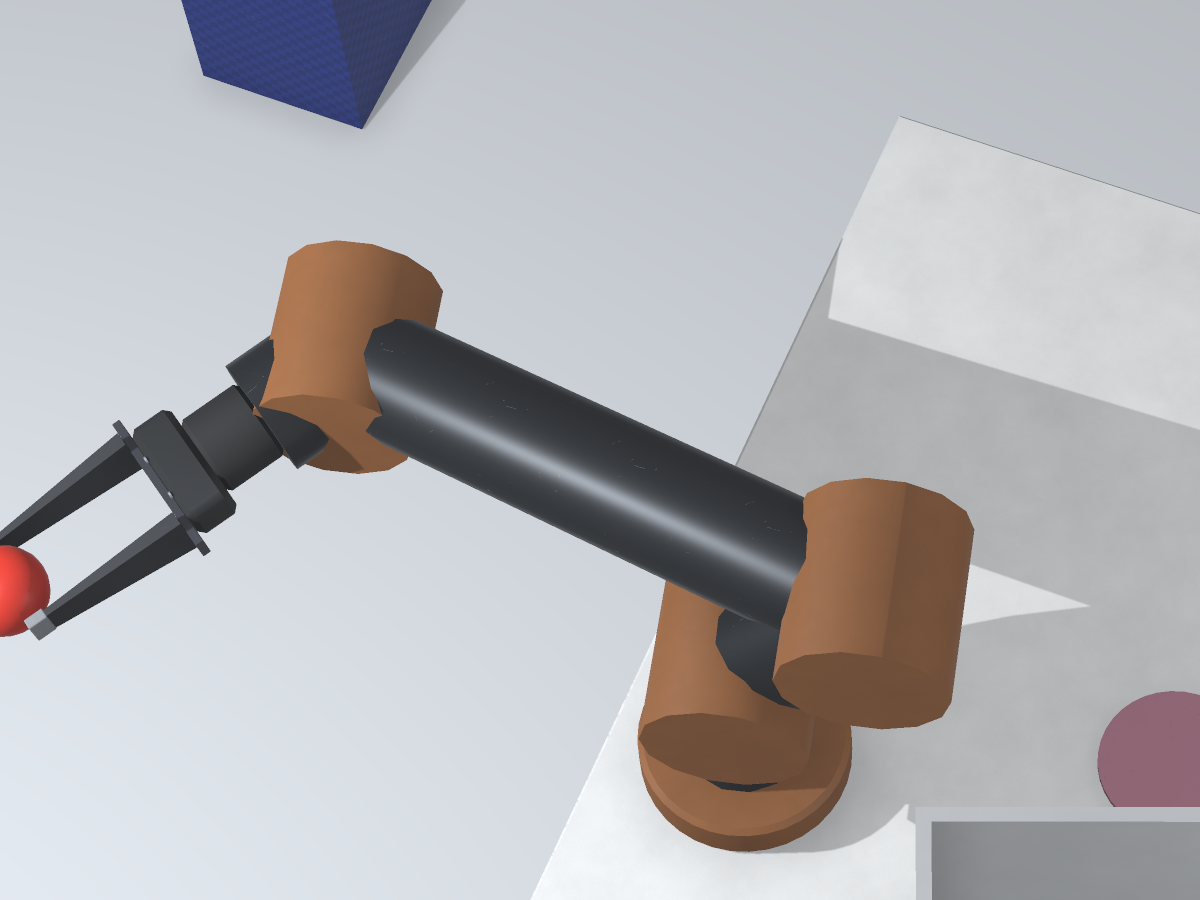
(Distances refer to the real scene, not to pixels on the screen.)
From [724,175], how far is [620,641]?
48.6cm

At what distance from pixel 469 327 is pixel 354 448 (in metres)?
1.013

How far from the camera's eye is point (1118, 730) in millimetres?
2654

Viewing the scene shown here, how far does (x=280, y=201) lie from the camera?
3.725 metres

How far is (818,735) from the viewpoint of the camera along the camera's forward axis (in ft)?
8.644

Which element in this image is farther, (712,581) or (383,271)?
(383,271)

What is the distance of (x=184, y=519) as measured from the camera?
261.6 cm

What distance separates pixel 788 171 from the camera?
12.136 ft

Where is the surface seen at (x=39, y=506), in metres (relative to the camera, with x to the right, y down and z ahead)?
(-0.373, 0.038, 2.643)

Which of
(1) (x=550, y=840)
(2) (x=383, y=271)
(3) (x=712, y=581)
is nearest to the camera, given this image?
(3) (x=712, y=581)

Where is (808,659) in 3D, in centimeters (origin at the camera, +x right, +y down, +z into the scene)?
(12.5, 12.5, 237.5)

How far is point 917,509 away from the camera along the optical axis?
94.64 inches

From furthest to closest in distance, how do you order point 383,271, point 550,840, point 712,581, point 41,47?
point 41,47, point 550,840, point 383,271, point 712,581

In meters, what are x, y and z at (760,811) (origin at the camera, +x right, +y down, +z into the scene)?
(0.106, 0.238, 2.612)

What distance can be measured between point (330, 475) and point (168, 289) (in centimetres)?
25.6

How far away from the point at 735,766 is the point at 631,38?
1.379 meters

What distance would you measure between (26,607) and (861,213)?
67.8 centimetres

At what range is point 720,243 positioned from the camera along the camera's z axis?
3.668 m

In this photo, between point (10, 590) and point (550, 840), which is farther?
point (550, 840)

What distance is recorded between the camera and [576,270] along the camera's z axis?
366.6cm

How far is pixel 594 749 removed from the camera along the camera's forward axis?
135.40 inches

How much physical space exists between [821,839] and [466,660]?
2.933 ft
